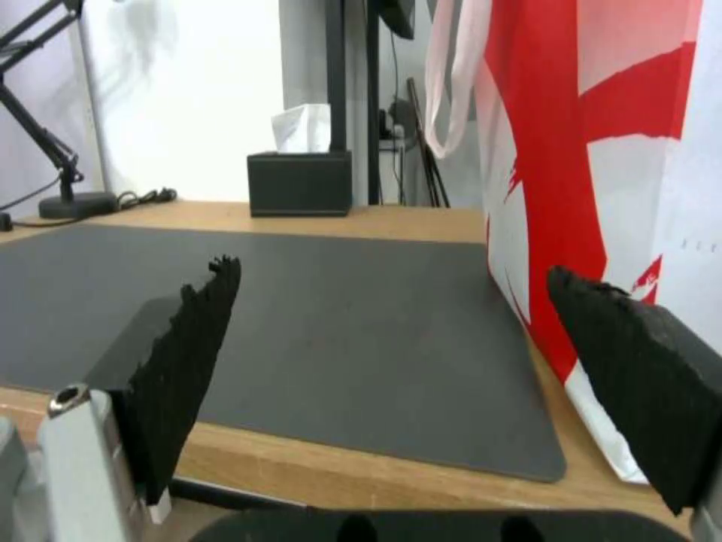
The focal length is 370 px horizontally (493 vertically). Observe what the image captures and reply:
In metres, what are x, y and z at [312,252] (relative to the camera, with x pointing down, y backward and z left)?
(-0.020, -0.551, 0.077)

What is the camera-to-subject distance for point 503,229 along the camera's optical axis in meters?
0.308

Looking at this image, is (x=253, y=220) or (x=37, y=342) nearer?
(x=37, y=342)

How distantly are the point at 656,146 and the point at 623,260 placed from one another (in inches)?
1.51

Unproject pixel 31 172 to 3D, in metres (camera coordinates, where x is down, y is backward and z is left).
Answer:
(-0.201, -0.994, 0.915)

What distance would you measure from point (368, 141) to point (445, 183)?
5.283 feet

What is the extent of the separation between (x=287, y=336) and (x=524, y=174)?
0.743 feet

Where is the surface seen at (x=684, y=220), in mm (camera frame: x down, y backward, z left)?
(-16, -153, -136)

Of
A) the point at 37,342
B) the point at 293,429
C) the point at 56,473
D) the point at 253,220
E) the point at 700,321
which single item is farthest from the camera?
the point at 253,220

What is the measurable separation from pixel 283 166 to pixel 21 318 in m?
0.445

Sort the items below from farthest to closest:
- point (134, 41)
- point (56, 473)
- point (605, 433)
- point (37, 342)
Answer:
point (134, 41)
point (37, 342)
point (605, 433)
point (56, 473)

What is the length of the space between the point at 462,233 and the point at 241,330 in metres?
0.408

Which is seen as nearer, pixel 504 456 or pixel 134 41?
pixel 504 456

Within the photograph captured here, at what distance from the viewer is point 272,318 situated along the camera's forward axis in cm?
37.4

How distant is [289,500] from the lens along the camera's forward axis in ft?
0.745

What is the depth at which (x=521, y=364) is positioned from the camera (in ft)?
0.959

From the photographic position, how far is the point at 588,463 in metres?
0.209

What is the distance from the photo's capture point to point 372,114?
56.12 inches

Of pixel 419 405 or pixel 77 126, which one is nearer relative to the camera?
pixel 419 405

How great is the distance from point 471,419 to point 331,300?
20.2 centimetres

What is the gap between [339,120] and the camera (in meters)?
0.958

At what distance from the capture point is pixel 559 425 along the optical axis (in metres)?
0.235

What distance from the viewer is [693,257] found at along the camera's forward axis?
0.157 meters
